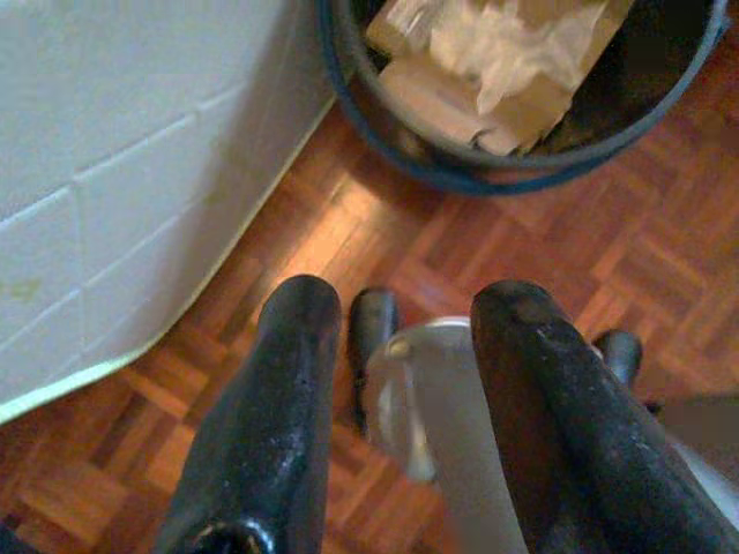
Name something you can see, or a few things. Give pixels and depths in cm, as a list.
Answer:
- wood parquet floor (543, 260): 64.3 cm

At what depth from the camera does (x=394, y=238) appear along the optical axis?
2.090 feet

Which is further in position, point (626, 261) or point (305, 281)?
point (626, 261)

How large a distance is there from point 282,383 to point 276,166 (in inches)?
21.49

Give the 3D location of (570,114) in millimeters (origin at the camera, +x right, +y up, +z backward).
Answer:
(198, 163, -463)

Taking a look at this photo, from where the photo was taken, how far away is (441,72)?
1.529 feet

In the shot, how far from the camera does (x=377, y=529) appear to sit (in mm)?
653

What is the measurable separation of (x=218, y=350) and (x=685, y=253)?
65.5 centimetres

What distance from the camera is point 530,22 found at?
18.64 inches

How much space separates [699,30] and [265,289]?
0.523 m

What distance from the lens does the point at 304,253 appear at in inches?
25.02

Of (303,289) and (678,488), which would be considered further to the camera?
(303,289)

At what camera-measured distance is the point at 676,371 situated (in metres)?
0.657

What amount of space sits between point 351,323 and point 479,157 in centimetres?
31.0

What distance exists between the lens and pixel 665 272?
649mm

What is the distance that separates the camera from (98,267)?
0.341 m

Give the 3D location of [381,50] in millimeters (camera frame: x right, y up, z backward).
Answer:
(11, 233, -475)

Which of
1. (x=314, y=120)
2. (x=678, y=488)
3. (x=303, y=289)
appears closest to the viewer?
(x=678, y=488)
